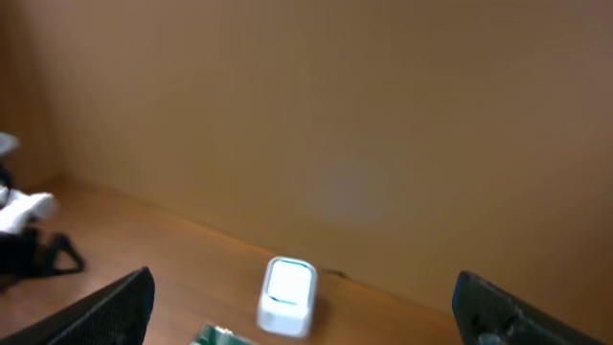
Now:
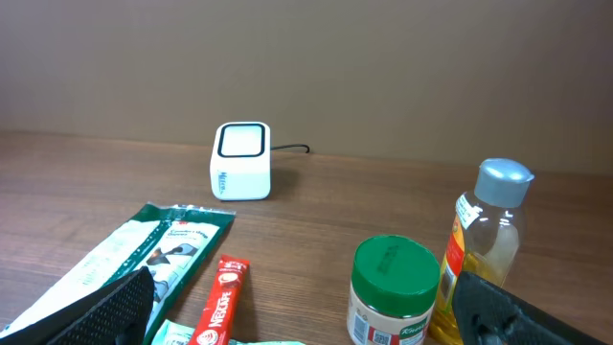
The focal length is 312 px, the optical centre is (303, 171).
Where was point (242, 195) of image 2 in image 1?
[282, 331]
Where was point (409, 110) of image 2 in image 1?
[437, 273]
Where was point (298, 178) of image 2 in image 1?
[328, 313]
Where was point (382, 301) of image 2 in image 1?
out of view
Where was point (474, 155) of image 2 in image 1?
hidden
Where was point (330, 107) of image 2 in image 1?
[369, 250]
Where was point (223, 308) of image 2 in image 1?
out of view
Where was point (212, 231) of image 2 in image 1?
out of view
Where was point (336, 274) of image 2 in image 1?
out of view
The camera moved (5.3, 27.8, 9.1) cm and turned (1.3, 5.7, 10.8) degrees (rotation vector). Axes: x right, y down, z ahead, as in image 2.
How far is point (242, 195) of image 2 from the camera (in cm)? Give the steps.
Match in image 1: (282, 331)
Lens distortion: small
Corrected for the turn = (282, 331) rotated by (-1.3, -5.7, -10.8) degrees = (282, 345)
Shift in y = 345 - 195 = 150 px
Pixels from centre = 345 - 171 = 174 px
Depth = (focal length · move down - pixels from centre · move ahead) / shift = (312 · 27.8 - 174 · 9.1) / 150 = (8673.6 - 1583.4) / 150 = 7090.2 / 150 = 47.3 cm
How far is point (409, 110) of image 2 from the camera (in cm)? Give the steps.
Match in image 1: (437, 273)
Lens distortion: small
Corrected for the turn = (437, 273) rotated by (-1.3, -5.7, -10.8) degrees = (419, 253)
Shift in y = 253 - 110 = 143 px
Pixels from centre = 253 - 171 = 82 px
Depth = (focal length · move down - pixels from centre · move ahead) / shift = (312 · 27.8 - 82 · 9.1) / 143 = (8673.6 - 746.2) / 143 = 7927.4 / 143 = 55.4 cm
